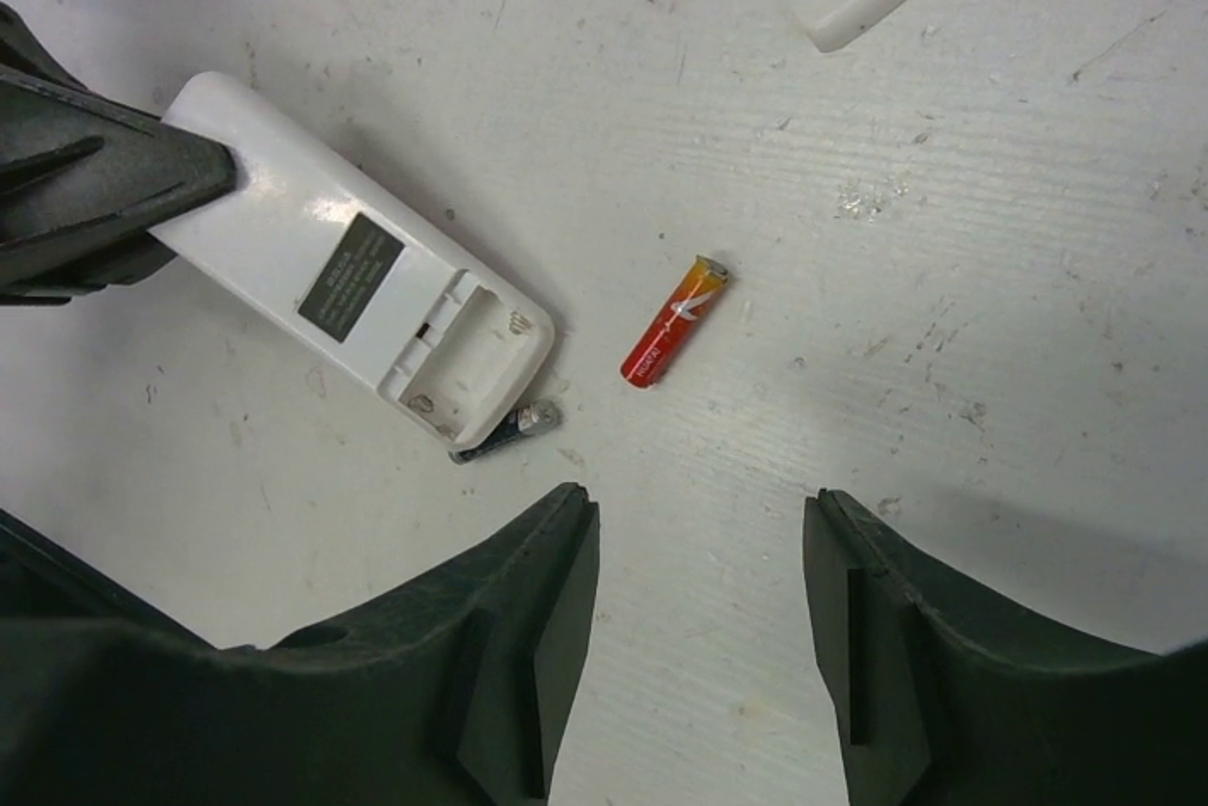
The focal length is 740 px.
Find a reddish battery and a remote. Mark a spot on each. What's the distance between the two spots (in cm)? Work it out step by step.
Reddish battery: pixel (675, 324), depth: about 21.0 cm
Remote: pixel (321, 263), depth: about 22.5 cm
Offset in the image plane: about 11.1 cm
Depth offset = 22.5 - 21.0 = 1.5 cm
Total distance = sqrt(offset in the image plane^2 + depth offset^2) = sqrt(11.1^2 + 1.5^2) = 11.2 cm
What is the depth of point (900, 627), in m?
0.082
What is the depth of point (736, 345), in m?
0.213
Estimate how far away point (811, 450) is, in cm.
20.8
